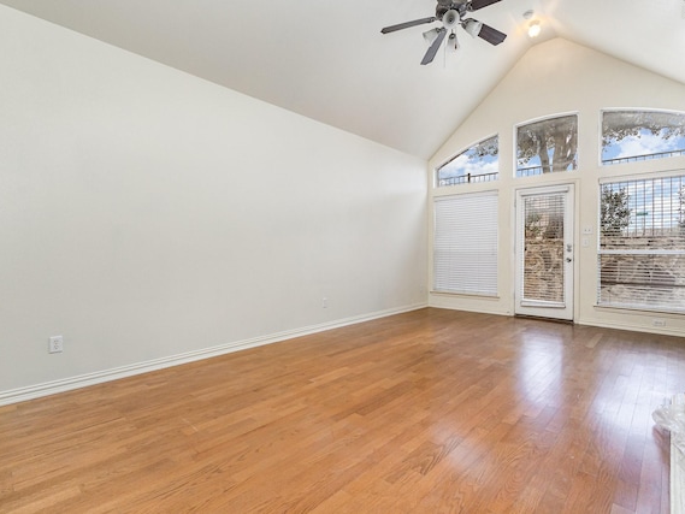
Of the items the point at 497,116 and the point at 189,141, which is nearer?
the point at 189,141

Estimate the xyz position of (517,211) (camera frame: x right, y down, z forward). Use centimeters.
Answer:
(279, -73, 558)

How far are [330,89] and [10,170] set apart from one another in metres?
3.11

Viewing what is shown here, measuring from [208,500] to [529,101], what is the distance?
6271 millimetres

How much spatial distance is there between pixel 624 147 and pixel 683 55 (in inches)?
51.8

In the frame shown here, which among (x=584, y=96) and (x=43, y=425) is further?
(x=584, y=96)

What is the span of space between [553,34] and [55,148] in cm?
622

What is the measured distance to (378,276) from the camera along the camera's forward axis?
5585 mm

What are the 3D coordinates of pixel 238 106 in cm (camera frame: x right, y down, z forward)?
(-112, -163, 380)

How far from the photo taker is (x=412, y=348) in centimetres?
379

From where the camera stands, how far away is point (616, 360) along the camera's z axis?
3.36 m

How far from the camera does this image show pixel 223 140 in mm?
3675

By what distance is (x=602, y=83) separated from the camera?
4824 mm

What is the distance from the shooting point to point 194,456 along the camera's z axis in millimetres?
1816

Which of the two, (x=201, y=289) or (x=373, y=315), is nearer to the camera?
(x=201, y=289)

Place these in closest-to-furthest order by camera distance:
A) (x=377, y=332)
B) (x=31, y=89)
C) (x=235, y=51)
(x=31, y=89)
(x=235, y=51)
(x=377, y=332)

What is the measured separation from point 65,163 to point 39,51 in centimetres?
82

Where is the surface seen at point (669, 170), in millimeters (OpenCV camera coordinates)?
(4094, -1083, 4369)

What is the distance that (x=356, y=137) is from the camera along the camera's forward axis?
521cm

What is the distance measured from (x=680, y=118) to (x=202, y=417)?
617 centimetres

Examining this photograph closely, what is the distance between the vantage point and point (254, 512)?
56.1 inches

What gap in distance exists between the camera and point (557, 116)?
523 centimetres

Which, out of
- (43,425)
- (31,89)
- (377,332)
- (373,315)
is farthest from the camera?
(373,315)
